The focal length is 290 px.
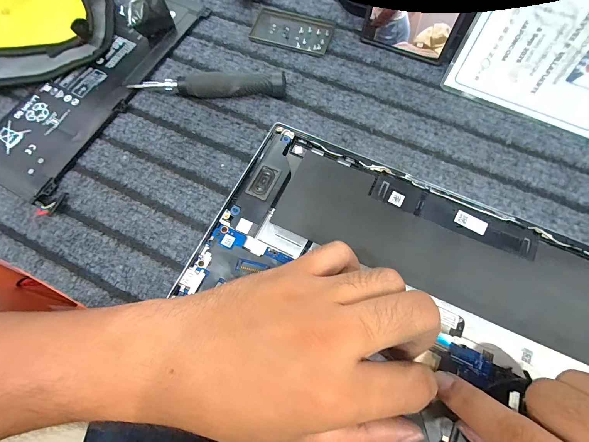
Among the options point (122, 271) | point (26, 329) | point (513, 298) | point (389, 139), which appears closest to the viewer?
point (26, 329)

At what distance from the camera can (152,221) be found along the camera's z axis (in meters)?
0.24

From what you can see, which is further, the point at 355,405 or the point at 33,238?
the point at 33,238

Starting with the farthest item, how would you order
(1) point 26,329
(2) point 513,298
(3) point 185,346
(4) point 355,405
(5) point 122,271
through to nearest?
(5) point 122,271
(2) point 513,298
(1) point 26,329
(3) point 185,346
(4) point 355,405

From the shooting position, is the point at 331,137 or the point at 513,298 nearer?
the point at 513,298

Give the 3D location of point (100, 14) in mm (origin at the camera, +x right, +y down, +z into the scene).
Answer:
(-203, -215, 307)

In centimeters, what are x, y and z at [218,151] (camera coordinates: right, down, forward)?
(-6.7, -6.1, 25.7)

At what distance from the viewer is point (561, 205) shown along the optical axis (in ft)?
0.73

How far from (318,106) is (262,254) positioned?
0.15 m

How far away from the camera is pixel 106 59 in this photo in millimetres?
289

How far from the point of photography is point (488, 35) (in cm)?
23.6

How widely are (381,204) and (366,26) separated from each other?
18.1 centimetres

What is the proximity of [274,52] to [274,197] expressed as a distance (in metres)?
0.16

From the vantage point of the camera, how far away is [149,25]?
0.29 meters

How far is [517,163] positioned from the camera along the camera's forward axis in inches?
9.36

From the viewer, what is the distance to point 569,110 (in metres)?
0.24

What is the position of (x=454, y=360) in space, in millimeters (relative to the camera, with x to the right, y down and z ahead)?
(103, 90, 183)

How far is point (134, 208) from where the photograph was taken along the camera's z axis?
24.2 cm

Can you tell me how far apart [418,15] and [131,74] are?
0.886ft

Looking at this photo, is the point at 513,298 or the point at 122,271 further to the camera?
the point at 122,271

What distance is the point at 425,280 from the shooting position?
7.91 inches

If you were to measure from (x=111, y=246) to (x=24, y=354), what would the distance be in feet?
0.32

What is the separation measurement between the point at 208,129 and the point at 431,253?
0.706 ft
